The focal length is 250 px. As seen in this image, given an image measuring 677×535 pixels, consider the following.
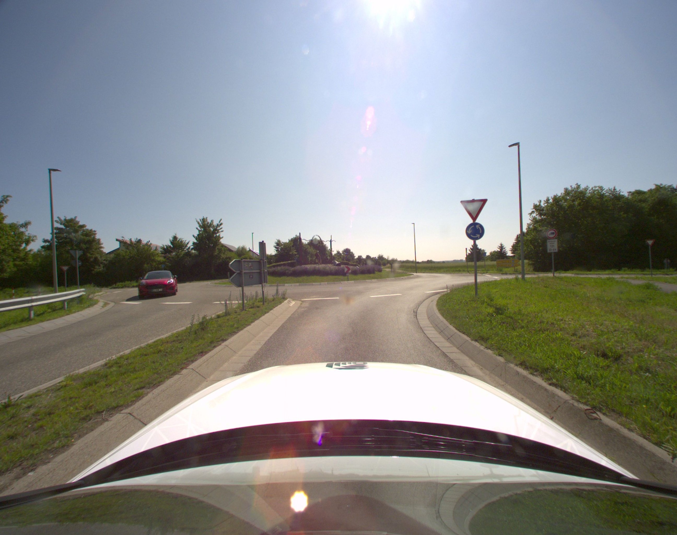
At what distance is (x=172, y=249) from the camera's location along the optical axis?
43.4m

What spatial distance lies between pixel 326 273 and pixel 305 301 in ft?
39.0

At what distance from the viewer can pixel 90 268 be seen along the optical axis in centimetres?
4032

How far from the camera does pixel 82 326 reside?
289 inches

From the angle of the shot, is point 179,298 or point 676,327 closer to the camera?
point 676,327

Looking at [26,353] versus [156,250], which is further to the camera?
[156,250]

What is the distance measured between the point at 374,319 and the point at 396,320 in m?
0.59

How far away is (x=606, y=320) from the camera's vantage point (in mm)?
5241

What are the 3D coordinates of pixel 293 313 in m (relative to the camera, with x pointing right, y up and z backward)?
(-1.55, -1.47, -7.91)

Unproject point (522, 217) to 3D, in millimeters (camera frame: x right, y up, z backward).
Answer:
(10411, 2747, -14730)

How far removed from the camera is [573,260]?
39.3 m

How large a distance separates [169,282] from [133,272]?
35.8m

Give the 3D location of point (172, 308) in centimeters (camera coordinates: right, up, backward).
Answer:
(-671, -165, -993)

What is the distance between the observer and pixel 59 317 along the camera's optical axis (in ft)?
27.2

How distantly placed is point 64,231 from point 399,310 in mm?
54503

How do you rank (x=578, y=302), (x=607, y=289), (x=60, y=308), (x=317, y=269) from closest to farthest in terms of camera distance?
(x=578, y=302), (x=60, y=308), (x=607, y=289), (x=317, y=269)

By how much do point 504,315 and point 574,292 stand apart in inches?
332

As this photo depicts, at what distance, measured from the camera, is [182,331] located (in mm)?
5459

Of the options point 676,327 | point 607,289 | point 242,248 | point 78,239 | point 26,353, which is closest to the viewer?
point 676,327

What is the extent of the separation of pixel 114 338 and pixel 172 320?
1.73 meters

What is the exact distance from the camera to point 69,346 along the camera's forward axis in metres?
5.40

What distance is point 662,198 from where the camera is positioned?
38129mm

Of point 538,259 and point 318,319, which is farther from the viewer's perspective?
point 538,259
